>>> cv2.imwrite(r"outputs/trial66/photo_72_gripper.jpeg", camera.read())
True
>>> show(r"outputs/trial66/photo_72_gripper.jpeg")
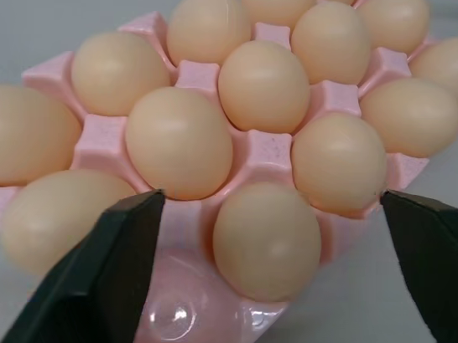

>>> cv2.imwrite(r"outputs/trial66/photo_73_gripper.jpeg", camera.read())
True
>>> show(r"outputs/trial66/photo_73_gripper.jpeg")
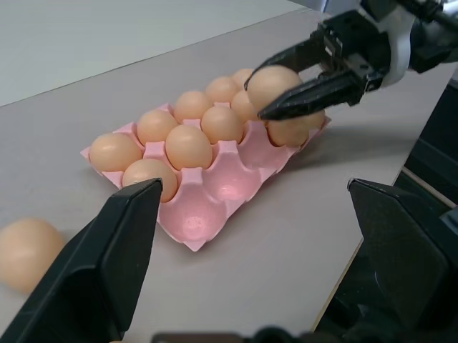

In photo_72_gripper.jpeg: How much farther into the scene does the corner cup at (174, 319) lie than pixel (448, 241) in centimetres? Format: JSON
{"result_cm": 3.8}
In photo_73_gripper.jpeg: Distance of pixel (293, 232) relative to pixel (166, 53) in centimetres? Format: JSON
{"result_cm": 34.4}
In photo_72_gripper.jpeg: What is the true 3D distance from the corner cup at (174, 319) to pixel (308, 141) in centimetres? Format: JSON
{"result_cm": 7.6}
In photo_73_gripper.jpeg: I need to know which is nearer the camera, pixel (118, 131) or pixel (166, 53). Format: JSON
{"result": "pixel (118, 131)"}
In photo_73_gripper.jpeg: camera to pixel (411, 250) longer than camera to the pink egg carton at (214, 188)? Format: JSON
{"result": false}
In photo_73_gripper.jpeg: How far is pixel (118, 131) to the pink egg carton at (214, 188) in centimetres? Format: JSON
{"result_cm": 10.0}
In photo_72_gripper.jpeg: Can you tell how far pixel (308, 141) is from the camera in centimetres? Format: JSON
{"result_cm": 11.9}
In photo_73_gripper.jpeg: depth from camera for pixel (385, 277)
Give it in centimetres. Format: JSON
{"result_cm": 8.0}
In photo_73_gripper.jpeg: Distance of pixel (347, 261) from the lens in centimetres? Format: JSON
{"result_cm": 22.6}
